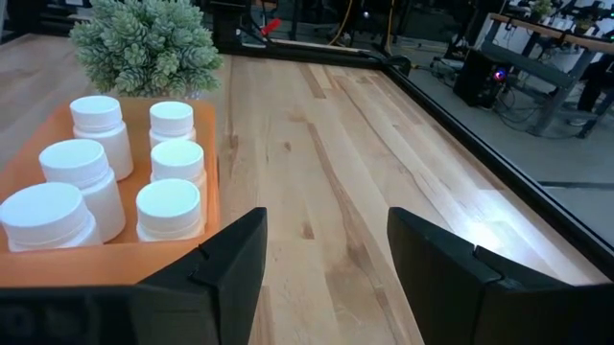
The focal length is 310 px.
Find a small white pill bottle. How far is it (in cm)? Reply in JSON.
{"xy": [171, 114], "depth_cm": 23.6}
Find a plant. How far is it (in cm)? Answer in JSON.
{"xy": [148, 57], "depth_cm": 31.3}
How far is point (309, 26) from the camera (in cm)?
445.8
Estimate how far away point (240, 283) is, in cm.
7.2
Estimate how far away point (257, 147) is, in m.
0.386
